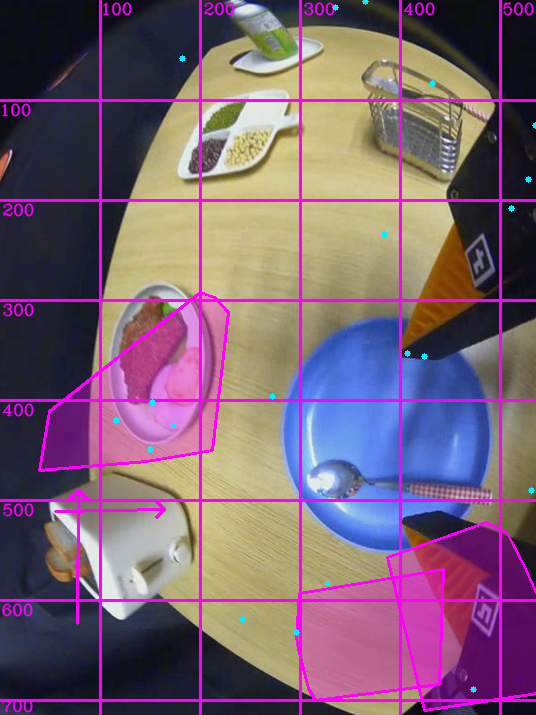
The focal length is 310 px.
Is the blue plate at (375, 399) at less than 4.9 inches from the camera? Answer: no
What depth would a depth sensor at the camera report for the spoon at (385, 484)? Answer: ~9.8 inches
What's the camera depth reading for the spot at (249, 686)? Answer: ~18.5 inches
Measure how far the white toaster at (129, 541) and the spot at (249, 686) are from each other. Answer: ~27.1 inches
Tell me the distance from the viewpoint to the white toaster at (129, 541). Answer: ~10.7 inches
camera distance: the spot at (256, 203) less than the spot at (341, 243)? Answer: no
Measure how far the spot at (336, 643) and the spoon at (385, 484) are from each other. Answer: ~10.0 inches
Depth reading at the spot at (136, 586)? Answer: ~10.1 inches
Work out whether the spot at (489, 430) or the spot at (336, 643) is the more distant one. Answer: the spot at (336, 643)
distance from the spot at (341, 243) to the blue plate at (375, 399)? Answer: ~6.2 inches
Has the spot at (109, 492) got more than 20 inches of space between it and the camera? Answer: no
